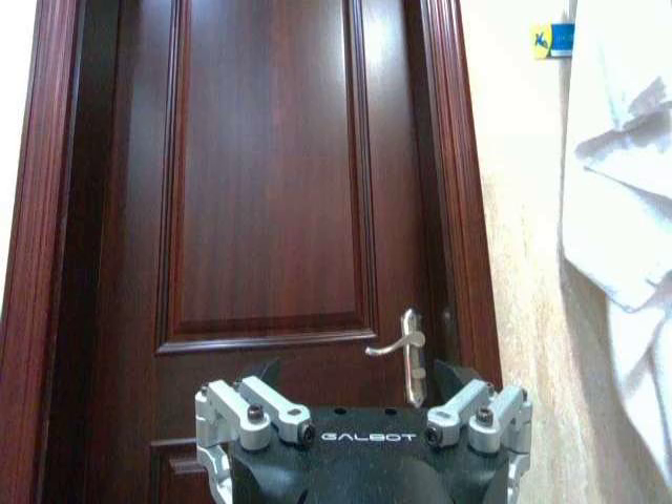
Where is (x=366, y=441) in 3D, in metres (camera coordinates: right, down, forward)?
(0.009, 0.051, 0.122)

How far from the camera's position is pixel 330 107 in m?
0.775

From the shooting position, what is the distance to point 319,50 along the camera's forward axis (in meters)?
0.800

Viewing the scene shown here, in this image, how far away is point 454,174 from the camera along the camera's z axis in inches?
25.44

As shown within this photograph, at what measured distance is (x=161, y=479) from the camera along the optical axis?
61.7 cm

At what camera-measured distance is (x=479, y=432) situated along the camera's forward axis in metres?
0.123

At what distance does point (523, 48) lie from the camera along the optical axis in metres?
0.719

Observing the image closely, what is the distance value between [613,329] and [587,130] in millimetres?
289

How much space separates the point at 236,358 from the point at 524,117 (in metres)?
0.675

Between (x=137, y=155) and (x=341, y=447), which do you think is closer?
(x=341, y=447)

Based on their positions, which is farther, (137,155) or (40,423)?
(137,155)

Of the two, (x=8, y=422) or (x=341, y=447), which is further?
(x=8, y=422)

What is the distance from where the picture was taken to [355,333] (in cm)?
68.6

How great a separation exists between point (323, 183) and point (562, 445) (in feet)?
1.873

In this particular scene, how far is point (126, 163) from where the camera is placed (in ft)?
2.395

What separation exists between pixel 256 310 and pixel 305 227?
161 millimetres

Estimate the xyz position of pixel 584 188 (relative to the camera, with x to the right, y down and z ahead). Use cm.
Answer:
(46.9, -8.8, 66.3)

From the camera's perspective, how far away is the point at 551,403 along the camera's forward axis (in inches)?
23.16

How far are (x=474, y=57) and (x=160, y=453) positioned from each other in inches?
33.30

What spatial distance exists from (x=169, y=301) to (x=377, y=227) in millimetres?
437

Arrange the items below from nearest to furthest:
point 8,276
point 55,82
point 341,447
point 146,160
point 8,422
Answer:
point 341,447 → point 8,422 → point 8,276 → point 55,82 → point 146,160

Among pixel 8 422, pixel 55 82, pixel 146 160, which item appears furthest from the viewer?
pixel 146 160

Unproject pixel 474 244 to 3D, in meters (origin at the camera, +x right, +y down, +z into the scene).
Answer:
(0.237, -0.008, 0.619)
